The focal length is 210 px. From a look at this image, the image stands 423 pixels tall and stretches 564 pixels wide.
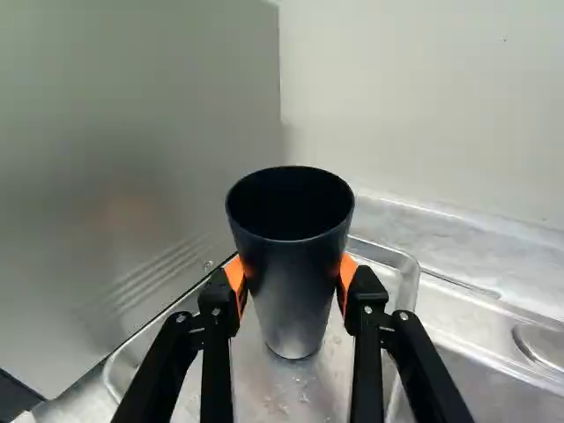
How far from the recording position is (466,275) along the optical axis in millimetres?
306

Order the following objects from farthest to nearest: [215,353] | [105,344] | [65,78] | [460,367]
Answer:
[460,367], [105,344], [65,78], [215,353]

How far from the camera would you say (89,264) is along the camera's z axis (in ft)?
0.526

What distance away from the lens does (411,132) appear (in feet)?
0.955

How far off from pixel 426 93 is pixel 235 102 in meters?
0.238

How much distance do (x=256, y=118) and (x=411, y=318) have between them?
268 millimetres

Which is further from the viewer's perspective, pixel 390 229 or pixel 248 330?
pixel 390 229

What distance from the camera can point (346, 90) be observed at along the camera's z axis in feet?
1.018

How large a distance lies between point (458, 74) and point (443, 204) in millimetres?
164

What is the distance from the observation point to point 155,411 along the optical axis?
8.5cm

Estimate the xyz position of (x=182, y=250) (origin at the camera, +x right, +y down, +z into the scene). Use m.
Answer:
(-0.119, 0.035, 0.235)

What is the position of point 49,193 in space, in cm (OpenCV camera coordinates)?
(-15.2, -1.6, 13.0)

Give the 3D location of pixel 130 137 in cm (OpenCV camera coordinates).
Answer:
(-12.2, -6.3, 16.0)

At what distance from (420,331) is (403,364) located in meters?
0.021

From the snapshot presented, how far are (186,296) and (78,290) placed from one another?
10.9cm

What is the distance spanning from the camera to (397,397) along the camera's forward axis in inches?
6.70

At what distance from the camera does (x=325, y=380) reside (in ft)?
0.654

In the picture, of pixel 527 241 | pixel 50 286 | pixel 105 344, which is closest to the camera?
pixel 50 286

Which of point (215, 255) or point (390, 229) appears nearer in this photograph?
point (215, 255)

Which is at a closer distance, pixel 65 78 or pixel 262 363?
pixel 65 78

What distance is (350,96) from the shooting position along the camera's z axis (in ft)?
1.022

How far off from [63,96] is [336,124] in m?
0.314

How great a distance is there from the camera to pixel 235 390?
0.193 metres
